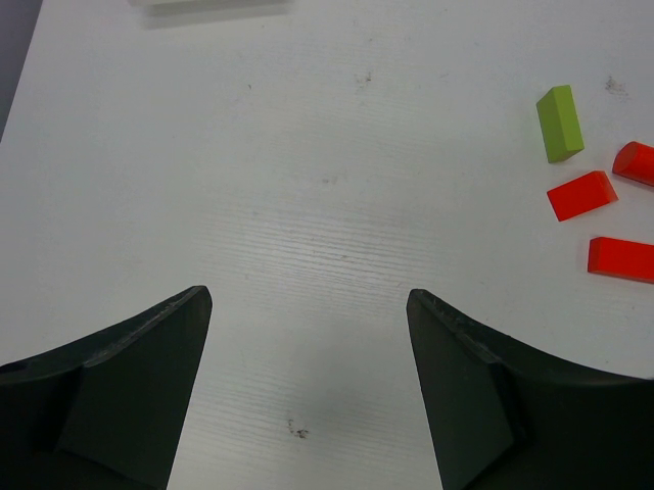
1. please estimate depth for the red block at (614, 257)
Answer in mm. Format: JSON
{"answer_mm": 278}
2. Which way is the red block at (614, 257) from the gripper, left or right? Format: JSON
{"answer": "right"}
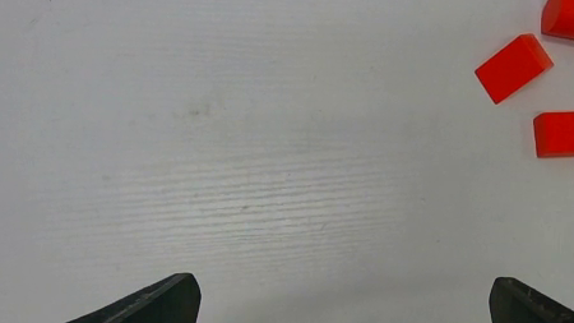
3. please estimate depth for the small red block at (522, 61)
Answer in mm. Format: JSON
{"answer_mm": 294}
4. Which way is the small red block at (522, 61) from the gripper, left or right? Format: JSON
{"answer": "right"}
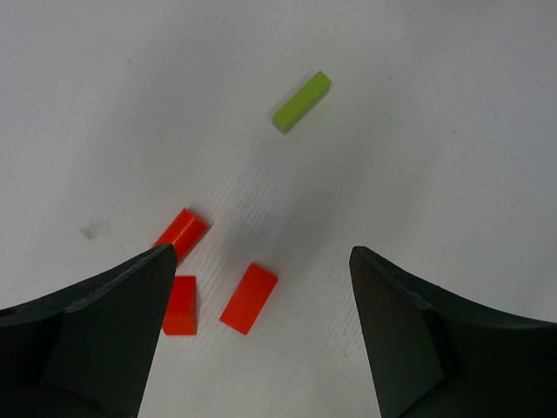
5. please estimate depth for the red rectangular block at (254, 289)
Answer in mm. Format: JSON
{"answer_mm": 262}
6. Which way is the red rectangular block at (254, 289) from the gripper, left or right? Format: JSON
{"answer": "left"}
